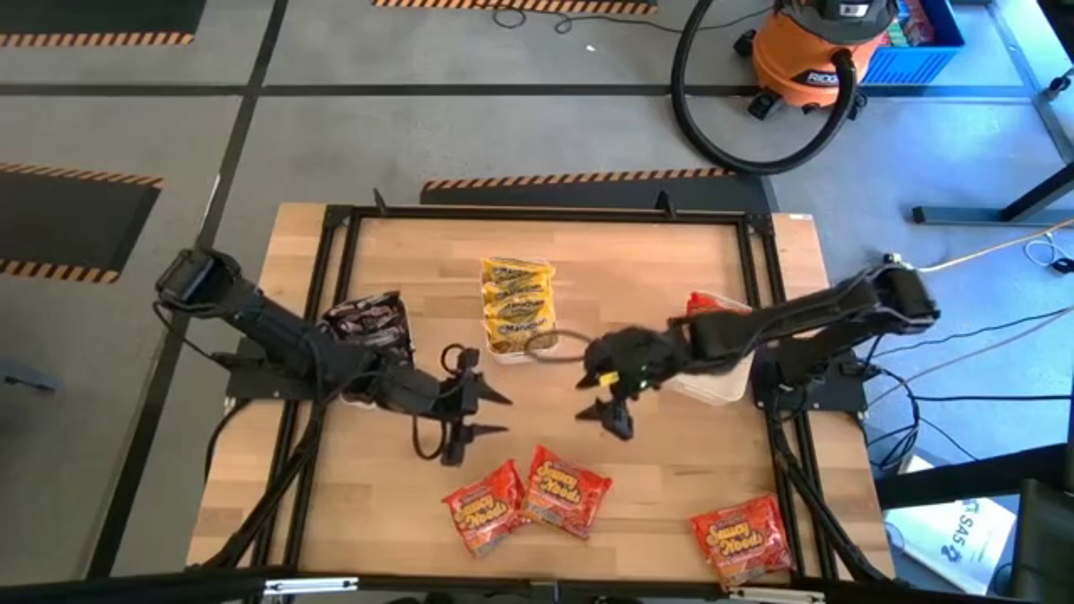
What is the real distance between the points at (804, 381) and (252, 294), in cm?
86.6
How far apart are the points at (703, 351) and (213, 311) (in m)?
0.642
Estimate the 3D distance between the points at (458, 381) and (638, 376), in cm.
26.3
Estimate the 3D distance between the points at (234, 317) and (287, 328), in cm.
6.5
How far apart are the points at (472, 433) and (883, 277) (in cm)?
61.0
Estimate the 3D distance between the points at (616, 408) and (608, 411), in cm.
1.4
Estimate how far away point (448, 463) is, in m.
0.784
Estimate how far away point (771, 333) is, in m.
0.693
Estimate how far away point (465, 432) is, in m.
0.812
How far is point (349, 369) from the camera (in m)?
0.755
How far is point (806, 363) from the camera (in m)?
0.887
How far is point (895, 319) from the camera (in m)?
0.664
